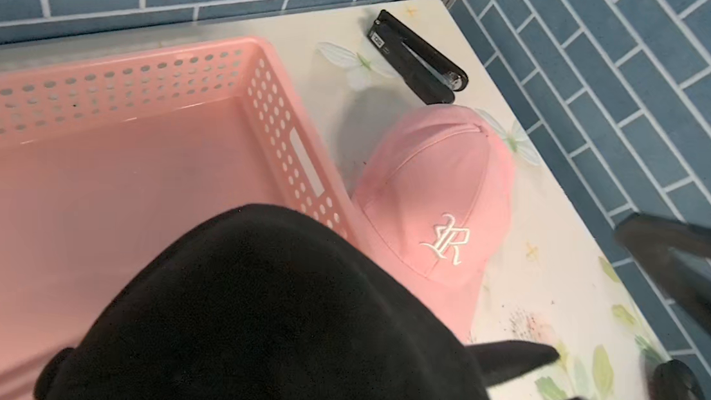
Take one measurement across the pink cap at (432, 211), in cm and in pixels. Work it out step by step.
Real size: about 15.5 cm
Edges: (356, 183), (504, 238)
Apparent size = sqrt((504 - 356)^2 + (238 - 183)^2) = 158 px
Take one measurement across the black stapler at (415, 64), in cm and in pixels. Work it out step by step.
Real size: about 14.2 cm
Edges: (370, 28), (454, 95)
Apparent size = sqrt((454 - 370)^2 + (95 - 28)^2) = 107 px
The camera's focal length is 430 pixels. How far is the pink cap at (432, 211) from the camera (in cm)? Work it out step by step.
Depth = focal length * real size / apparent size = 430 * 15.5 / 158 = 42.2 cm
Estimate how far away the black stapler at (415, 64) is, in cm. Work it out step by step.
Depth = focal length * real size / apparent size = 430 * 14.2 / 107 = 57.1 cm
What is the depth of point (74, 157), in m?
0.393
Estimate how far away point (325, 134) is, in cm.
50.4
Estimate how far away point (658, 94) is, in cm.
53.6
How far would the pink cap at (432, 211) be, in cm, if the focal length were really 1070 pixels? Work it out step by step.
Depth = focal length * real size / apparent size = 1070 * 15.5 / 158 = 105.0 cm
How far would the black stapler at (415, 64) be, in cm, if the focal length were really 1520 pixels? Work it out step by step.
Depth = focal length * real size / apparent size = 1520 * 14.2 / 107 = 201.7 cm
